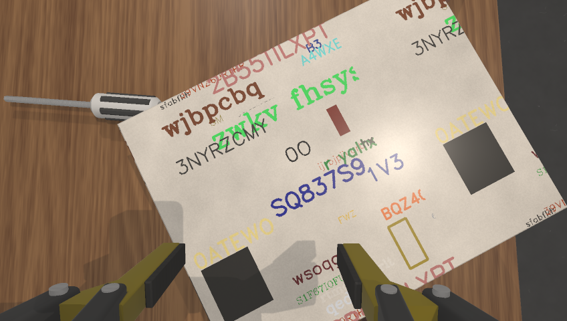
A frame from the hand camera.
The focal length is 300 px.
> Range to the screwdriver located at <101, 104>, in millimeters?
About 241 millimeters
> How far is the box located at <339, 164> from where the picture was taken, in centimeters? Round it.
About 17 centimeters
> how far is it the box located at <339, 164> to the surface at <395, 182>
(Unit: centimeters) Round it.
About 3 centimeters
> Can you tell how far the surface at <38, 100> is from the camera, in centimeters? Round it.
About 25 centimeters
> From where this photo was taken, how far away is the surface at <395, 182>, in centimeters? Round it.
About 17 centimeters
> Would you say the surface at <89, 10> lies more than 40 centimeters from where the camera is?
No
